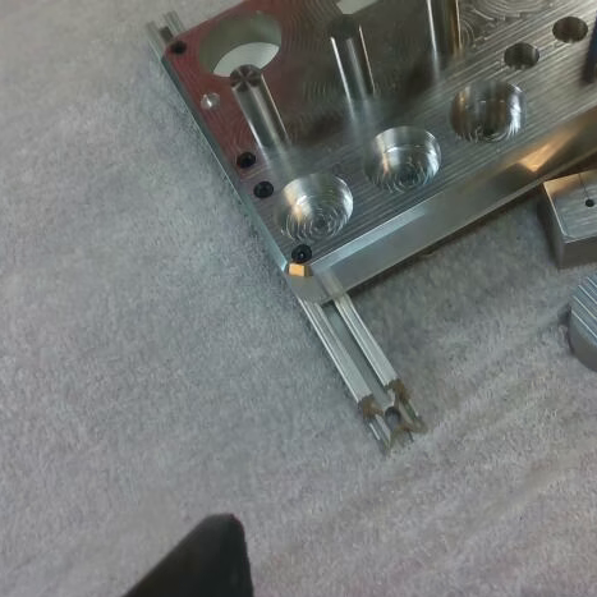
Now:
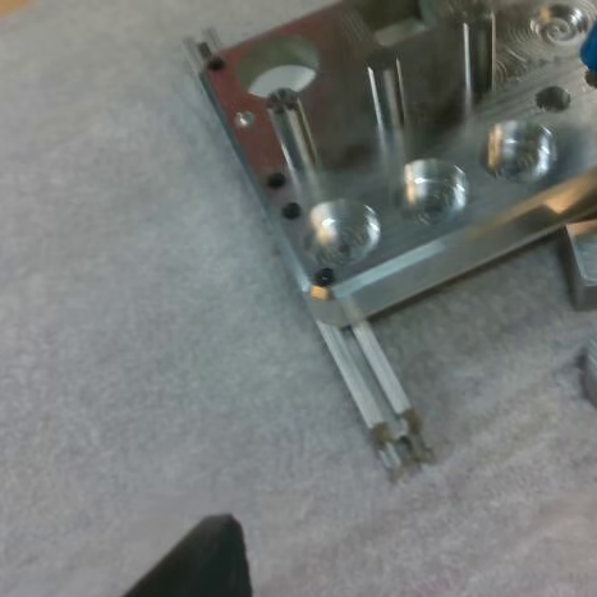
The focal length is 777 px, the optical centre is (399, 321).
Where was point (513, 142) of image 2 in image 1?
[483, 103]
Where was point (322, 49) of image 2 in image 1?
[284, 22]
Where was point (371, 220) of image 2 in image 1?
[345, 193]
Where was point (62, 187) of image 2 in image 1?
[32, 184]
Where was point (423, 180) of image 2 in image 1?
[396, 149]
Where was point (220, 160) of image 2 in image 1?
[190, 145]
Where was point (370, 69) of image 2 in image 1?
[332, 39]
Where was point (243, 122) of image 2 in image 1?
[209, 103]
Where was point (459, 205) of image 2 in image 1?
[433, 170]
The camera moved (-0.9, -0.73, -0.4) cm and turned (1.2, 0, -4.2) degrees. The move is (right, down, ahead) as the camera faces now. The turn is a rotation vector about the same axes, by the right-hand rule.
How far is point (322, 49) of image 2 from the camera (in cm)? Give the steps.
Match in image 1: (284, 22)
Lens distortion: small
Corrected for the turn = (284, 22) rotated by (-1.2, 0, 4.2) degrees = (306, 33)
Parallax in x = 306 − 322 = -16 px
Pixels from centre = 306 − 399 = -93 px
Depth = (focal length × move right − pixels from centre × move ahead) / parallax = (777 × (-0.9) − (-93) × (-0.4)) / (-16) = (-699.3 − 37.2) / (-16) = -736.5 / (-16) = 46.0 cm
